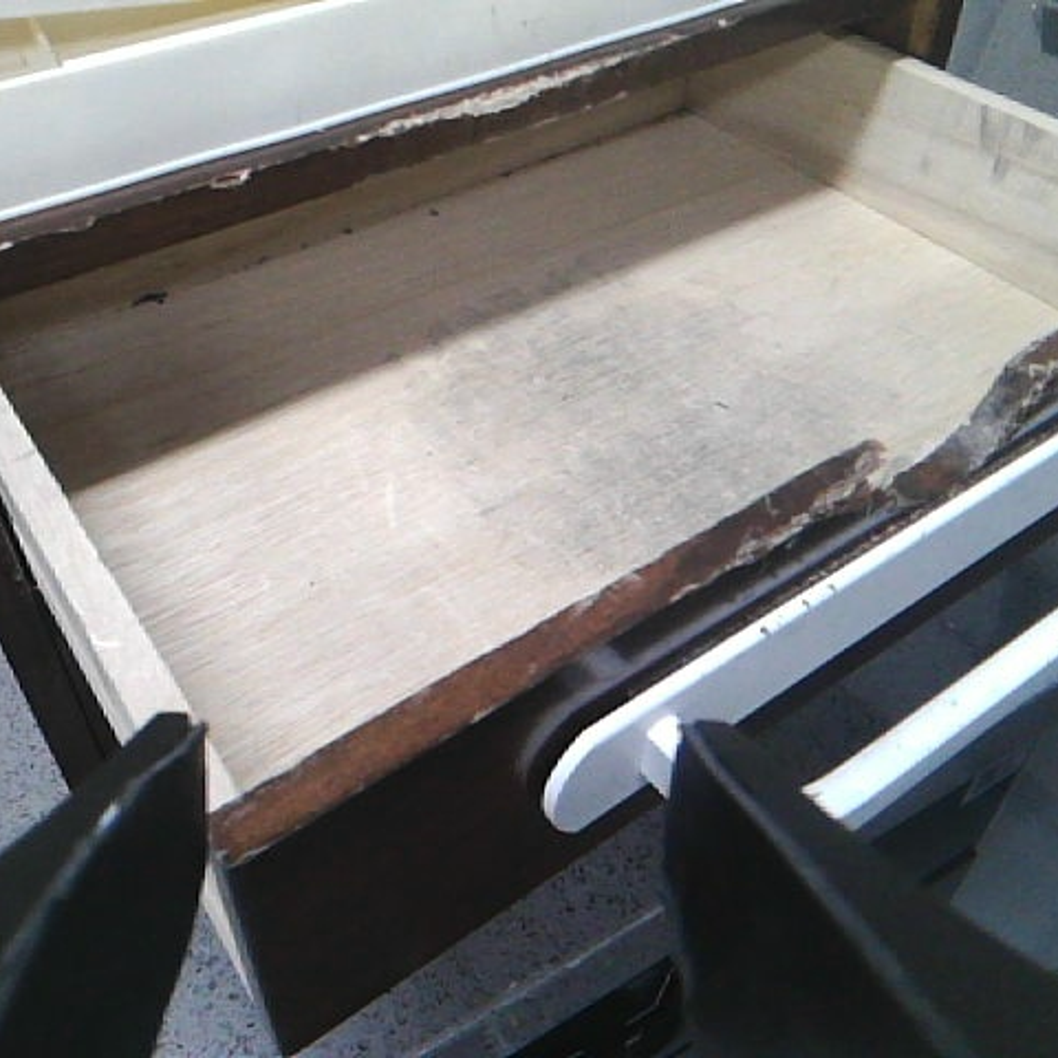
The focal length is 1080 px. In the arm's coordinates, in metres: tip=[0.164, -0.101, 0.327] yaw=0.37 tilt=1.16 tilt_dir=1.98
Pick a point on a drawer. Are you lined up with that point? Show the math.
Drawer: at (386, 468)
Going straight down, the gripper lands: below the picture
Offset right in the picture ≈ -0.021 m
Offset up in the picture ≈ 0.162 m
Picture right, in the arm's axes = (cos(yaw), sin(yaw)) = (cos(0.37), sin(0.37)) = (0.932, 0.362)
Picture up, in the arm's axes = (-sin(yaw), cos(yaw)) = (-0.362, 0.932)
Move = offset right × picture right + offset up × picture up = -0.021 × (0.932, 0.362) + 0.162 × (-0.362, 0.932) = (-0.078, 0.143) m
New position = tip + move = (0.164, -0.101) + (-0.078, 0.143) = (0.086, 0.042) m
Distance to move = √((-0.078)² + 0.143²) = 0.163 m
Lined up (within 0.02 m)? 0.163 ≥ 0.02, so no
